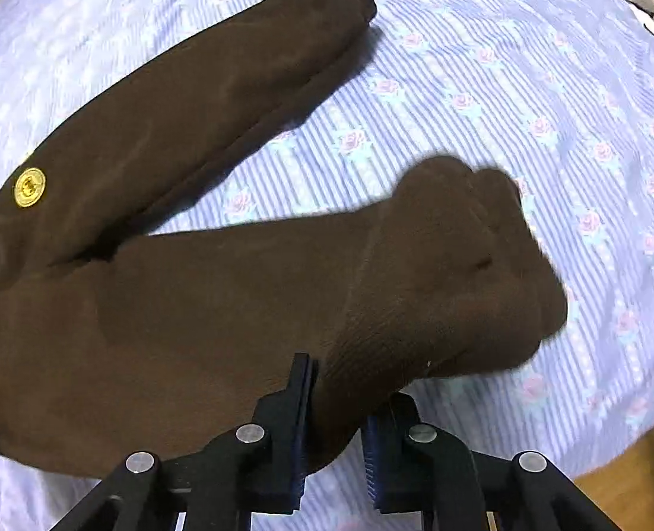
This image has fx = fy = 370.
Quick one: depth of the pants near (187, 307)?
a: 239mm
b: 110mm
a
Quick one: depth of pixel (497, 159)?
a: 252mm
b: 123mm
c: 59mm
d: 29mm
a
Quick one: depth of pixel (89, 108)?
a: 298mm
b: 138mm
a
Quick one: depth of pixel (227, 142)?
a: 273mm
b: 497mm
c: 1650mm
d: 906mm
a
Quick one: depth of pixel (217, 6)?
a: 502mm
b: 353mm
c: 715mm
b
